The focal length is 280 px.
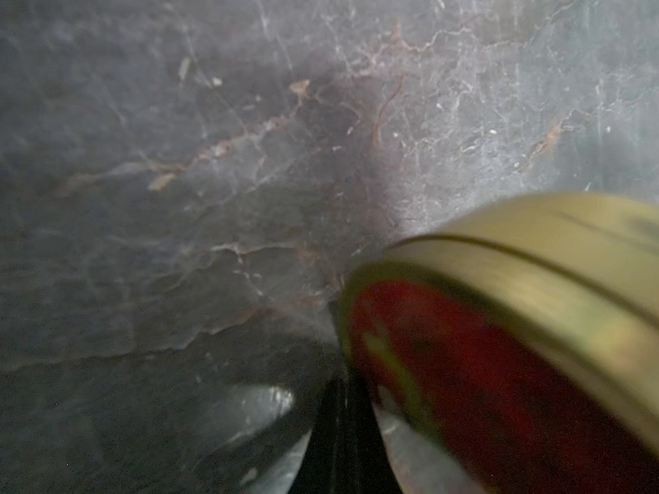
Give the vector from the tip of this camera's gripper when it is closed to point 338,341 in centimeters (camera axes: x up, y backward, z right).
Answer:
(0.4, -4.4, 0.1)

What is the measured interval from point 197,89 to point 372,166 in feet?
0.29

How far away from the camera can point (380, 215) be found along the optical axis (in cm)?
15.4

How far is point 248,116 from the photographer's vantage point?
0.380 ft

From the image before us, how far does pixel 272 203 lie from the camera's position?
4.78 inches

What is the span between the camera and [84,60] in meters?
0.09

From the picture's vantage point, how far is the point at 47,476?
8.7 cm

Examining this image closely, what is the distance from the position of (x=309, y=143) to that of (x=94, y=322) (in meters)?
0.10

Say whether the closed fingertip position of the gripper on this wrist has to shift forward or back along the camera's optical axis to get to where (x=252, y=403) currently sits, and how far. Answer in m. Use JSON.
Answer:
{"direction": "forward", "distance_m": 0.022}

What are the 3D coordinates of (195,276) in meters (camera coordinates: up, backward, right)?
(-0.010, -0.106, -0.050)

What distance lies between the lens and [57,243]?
87 millimetres

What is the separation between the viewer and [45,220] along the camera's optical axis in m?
0.09

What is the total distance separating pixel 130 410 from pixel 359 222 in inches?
4.51

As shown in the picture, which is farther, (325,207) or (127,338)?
(325,207)

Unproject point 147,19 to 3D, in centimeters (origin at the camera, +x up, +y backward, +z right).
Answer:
(7.4, -9.8, -6.4)

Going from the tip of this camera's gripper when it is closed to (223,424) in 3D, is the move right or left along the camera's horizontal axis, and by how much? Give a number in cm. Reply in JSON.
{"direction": "left", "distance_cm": 4.5}

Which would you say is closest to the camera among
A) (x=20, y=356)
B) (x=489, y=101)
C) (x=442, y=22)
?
(x=20, y=356)

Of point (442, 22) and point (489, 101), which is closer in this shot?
point (442, 22)

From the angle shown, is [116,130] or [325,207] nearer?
[116,130]

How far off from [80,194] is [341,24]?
0.13 metres

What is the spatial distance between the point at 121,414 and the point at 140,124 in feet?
0.30

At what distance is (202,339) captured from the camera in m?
0.11

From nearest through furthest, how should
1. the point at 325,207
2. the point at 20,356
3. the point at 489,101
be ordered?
the point at 20,356 → the point at 325,207 → the point at 489,101

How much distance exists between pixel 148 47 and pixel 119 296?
0.08 m

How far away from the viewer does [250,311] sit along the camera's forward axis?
0.12m

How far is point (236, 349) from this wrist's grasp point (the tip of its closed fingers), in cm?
4.6

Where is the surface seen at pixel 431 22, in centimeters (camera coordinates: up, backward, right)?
(13.9, -17.5, 6.8)
